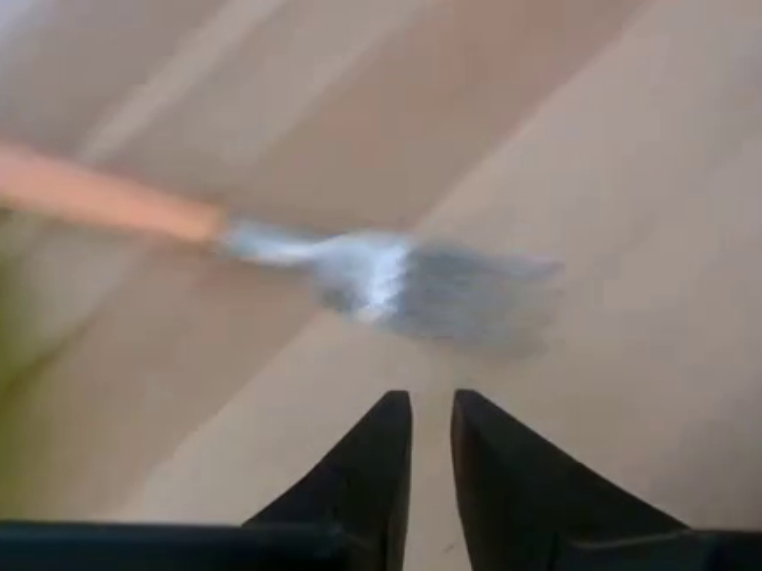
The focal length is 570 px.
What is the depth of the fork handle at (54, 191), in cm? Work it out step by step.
True size ≈ 1.8 cm
Endpoints: (48, 214), (62, 161)
Apparent size = √((62 − 48)² + (214 − 161)²) = 55 px
Distance = focal length × true size ÷ apparent size = 570 × 1.8 ÷ 55 = 18.7 cm
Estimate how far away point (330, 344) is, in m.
0.17
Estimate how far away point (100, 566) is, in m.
0.04
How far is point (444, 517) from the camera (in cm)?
15.8
